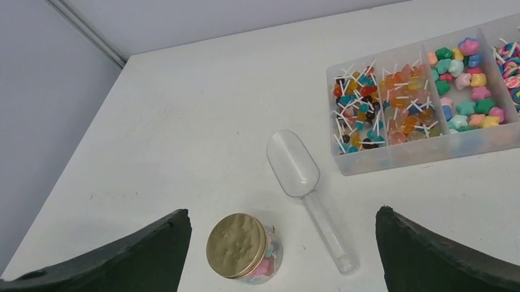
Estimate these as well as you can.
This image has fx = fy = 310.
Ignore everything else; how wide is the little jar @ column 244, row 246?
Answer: 102 mm
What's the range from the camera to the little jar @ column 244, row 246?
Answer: 390 mm
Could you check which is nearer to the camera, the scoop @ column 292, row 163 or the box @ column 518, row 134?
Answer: the box
